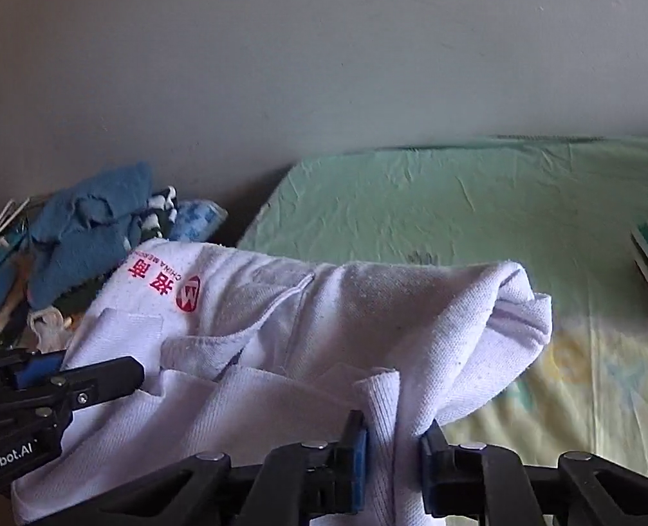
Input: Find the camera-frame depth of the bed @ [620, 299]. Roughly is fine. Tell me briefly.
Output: 34 cm or so.
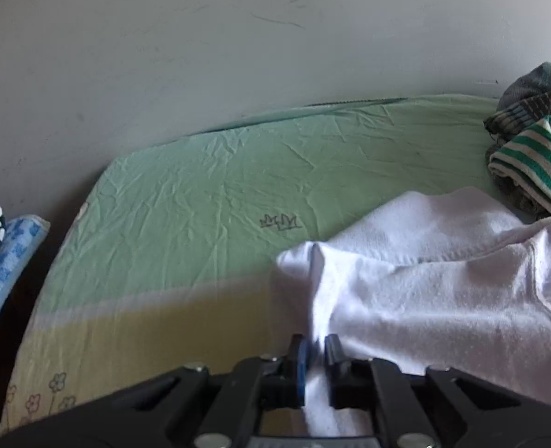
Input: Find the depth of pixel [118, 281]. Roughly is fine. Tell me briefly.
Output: 26 cm or so.
